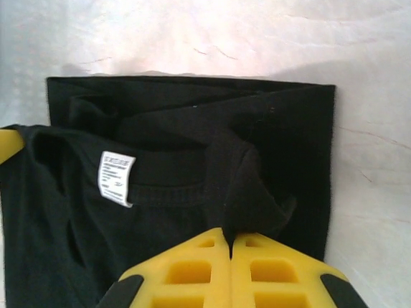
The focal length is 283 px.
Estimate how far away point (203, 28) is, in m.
0.159
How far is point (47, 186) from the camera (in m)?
0.217
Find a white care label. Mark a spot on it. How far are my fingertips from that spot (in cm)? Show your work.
Where the fingertips would meet: pixel (230, 244), depth ~ 9.3 cm
White care label: pixel (116, 177), depth ~ 16.0 cm
Ahead = object depth - fingertip depth = 16.0 - 9.3 = 6.7 cm
Right of the fingertips ~ -6.4 cm
Down from the fingertips ~ -1.3 cm
Distance = sqrt(ahead**2 + right**2 + down**2) = sqrt(6.7**2 + (-6.4)**2 + (-1.3)**2) = 9.4 cm
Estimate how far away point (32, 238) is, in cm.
22.2
